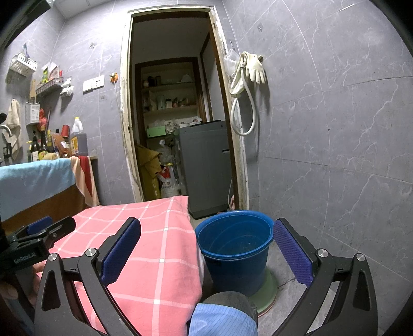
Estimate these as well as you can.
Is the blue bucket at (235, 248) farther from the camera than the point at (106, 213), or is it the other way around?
blue bucket at (235, 248)
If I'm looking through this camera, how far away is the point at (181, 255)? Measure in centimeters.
30.1
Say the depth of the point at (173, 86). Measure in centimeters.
207.0
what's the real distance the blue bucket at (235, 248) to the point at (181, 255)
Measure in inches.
15.6
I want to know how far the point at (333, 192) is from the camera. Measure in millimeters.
472
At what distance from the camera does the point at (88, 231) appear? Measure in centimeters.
37.1
